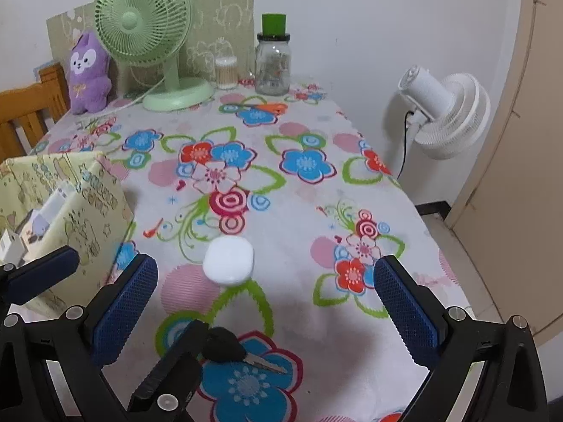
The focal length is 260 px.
In the real scene, the cotton swab pot at [227, 73] and the green lid at [274, 25] are separated by 16.9 cm, point to point.
The direct distance between the black car key at [230, 348] and the white rounded case at [228, 261] works out to 8.0 cm.
Weighing the green fan at [147, 31] against the cotton swab pot for camera distance, the nearer is the green fan.
From the camera's viewpoint, the closer of the white rounded case and the purple plush toy is the white rounded case.
The true width of the white rounded case is 4.7 cm.
